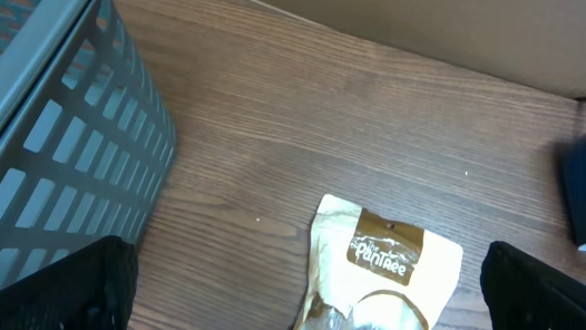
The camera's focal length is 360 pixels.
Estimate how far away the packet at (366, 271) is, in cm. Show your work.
Physical size ≈ 14.8 cm
Endpoints: (310, 261), (455, 287)
Size in the image = sqrt((455 - 310)^2 + (287 - 261)^2) = 147 px
Distance = focal length * physical size / size in the image = 360 * 14.8 / 147 = 36.2 cm
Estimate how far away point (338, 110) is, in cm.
44.0
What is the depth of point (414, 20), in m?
0.43
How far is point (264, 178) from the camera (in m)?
0.41
